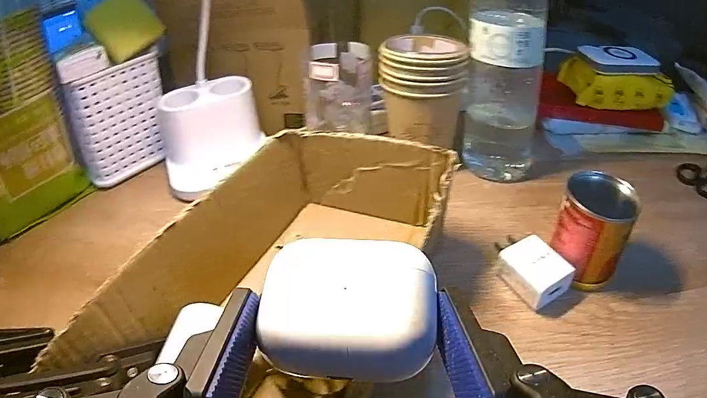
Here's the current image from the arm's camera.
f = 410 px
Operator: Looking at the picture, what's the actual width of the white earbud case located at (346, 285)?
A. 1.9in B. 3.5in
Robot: A.
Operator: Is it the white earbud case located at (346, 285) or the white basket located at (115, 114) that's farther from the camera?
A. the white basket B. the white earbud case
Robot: A.
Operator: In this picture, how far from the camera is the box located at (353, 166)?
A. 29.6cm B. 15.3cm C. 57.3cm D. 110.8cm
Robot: A.
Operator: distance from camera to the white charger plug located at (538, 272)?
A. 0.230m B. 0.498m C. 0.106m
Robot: A.
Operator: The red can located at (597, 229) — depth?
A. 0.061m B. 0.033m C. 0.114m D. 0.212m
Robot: D.
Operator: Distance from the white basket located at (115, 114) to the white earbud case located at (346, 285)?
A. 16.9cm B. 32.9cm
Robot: B.
